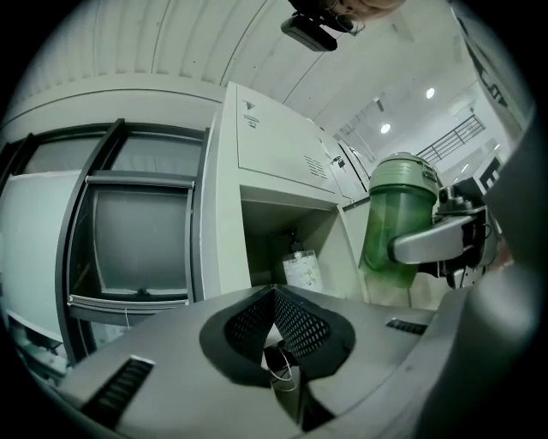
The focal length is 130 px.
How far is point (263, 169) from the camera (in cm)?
20.0
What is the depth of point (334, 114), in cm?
123.1
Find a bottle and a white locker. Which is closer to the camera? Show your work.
Bottle: at (302, 269), depth ≈ 22.8 cm
White locker: at (221, 213), depth ≈ 13.4 cm
Comparison: 13.4 < 22.8
Closer: white locker
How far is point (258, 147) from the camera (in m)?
0.22
